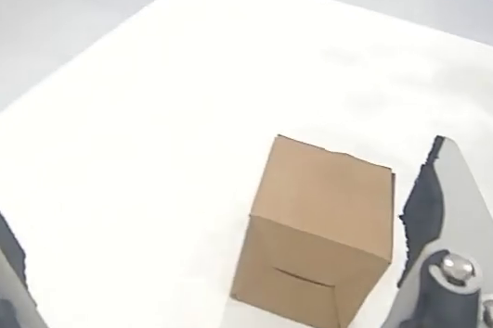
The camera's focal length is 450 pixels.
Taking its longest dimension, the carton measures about 0.110 m.
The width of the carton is 0.076 m.
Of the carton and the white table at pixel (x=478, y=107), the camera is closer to the carton.
